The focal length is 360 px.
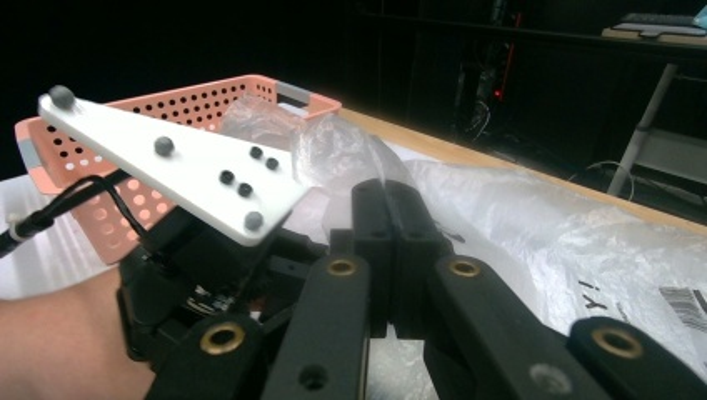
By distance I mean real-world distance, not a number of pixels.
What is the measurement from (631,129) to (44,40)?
1.78m

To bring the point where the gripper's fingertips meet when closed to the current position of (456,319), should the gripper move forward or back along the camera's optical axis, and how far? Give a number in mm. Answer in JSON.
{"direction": "back", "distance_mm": 50}

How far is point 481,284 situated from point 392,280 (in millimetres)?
22

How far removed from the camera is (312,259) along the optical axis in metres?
0.19

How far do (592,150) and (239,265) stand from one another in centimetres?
175.4

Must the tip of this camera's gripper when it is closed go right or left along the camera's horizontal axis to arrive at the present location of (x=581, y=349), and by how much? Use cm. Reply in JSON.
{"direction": "right", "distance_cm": 2.6}

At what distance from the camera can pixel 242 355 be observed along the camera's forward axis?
5.4 cm

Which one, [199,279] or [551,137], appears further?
[551,137]

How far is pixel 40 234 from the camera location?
356 mm

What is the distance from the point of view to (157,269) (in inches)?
5.24

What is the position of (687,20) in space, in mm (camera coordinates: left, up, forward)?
(-970, 519, 1048)

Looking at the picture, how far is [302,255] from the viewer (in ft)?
0.63

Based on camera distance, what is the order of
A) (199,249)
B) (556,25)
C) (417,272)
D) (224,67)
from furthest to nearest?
(556,25) → (224,67) → (199,249) → (417,272)

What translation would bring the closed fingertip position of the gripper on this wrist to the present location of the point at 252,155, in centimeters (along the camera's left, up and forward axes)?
(4.7, 2.3, 2.6)

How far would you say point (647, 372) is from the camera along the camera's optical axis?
0.05 meters

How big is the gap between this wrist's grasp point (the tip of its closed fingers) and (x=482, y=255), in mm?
227

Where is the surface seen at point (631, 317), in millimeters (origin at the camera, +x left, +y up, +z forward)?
(-193, -82, 249)

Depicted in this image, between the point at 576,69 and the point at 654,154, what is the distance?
44.9 centimetres

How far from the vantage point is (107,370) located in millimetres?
137

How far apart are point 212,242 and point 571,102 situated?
70.06 inches

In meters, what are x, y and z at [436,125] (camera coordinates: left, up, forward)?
(-0.439, 0.390, 1.913)

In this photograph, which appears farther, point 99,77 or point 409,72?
point 409,72

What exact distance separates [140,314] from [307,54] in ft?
3.80

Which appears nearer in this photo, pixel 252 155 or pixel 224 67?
pixel 252 155

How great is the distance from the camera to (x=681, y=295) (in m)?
0.26

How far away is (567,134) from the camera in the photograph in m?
1.60

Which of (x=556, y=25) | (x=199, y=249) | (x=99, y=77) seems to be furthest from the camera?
(x=556, y=25)
